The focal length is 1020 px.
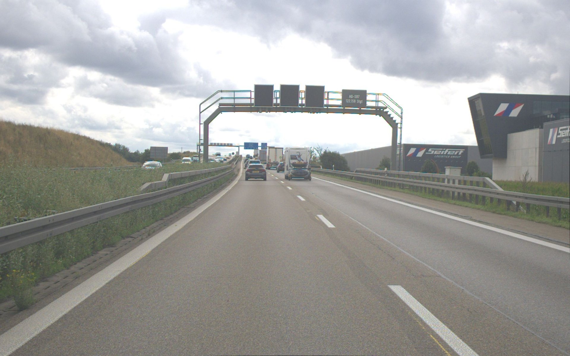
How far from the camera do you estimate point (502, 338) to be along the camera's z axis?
9198 mm

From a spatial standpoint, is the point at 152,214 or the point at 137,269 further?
the point at 152,214

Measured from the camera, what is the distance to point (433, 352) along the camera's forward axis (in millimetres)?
8410

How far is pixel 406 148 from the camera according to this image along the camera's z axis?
73.9m

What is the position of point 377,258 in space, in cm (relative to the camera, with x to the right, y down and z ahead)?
(156, 138, 1676)

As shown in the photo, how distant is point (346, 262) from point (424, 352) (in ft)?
25.3

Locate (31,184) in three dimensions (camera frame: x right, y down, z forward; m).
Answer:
(-3.89, 0.16, 15.77)

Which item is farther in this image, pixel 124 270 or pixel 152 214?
pixel 152 214

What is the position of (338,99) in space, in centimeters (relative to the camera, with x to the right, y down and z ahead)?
(398, -540, 7336)

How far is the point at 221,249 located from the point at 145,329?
29.0 ft

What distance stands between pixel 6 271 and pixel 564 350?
610 cm

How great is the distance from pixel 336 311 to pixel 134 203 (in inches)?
416

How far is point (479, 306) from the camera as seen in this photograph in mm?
11387

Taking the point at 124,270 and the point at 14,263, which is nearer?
the point at 14,263

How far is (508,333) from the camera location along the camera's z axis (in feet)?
31.0

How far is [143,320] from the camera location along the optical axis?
33.4 ft

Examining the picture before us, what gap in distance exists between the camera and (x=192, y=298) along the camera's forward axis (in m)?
11.8

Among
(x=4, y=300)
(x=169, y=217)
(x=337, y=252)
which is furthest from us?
(x=169, y=217)

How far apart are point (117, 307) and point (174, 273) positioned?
3565 mm

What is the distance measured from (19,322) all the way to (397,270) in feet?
21.6

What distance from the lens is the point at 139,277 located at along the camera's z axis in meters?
13.9

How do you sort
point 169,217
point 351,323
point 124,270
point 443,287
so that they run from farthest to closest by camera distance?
point 169,217, point 124,270, point 443,287, point 351,323

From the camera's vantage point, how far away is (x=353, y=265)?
15.5 metres
